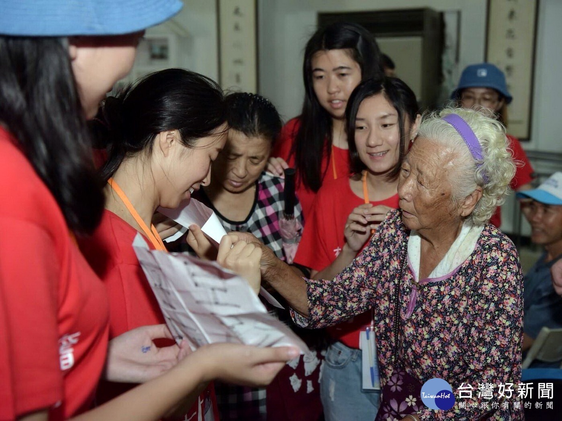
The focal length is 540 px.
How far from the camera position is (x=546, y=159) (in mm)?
4898

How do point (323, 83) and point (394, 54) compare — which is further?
point (394, 54)

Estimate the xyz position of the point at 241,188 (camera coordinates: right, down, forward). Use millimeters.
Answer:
(-164, -91, 2244)

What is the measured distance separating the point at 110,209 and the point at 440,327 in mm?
927

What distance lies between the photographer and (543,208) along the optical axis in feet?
9.73

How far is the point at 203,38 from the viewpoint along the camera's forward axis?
18.8ft

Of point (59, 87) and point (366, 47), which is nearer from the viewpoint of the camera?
point (59, 87)

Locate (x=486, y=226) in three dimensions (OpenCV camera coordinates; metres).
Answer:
(0.59, 0.04, 1.53)

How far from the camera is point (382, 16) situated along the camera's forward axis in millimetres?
5086

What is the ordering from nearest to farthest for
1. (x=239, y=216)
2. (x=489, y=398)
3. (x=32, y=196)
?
1. (x=32, y=196)
2. (x=489, y=398)
3. (x=239, y=216)

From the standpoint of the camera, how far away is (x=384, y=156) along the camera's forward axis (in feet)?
6.76

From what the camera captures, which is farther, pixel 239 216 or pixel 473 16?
pixel 473 16

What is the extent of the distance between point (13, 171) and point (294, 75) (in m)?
5.28

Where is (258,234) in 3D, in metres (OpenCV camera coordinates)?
(-0.09, 0.10, 2.20)

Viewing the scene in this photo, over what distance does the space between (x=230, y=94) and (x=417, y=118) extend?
0.79 m

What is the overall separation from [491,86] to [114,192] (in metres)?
2.74

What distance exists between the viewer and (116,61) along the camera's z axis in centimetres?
81

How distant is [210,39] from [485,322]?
497cm

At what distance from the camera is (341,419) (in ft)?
6.48

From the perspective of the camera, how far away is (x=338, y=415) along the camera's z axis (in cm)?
199

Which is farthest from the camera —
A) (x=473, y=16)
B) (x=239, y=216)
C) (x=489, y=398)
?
(x=473, y=16)

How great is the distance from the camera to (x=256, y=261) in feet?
3.92

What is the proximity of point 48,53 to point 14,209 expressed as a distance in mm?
221
